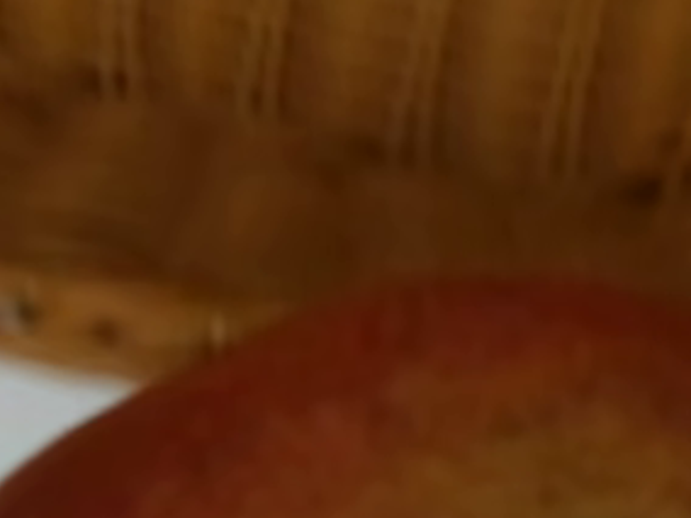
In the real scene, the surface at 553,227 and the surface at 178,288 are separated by 5.9 centimetres, point to point.
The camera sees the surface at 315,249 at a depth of 20.2 centimetres.
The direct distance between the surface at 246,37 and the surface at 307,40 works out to 1.0 centimetres.
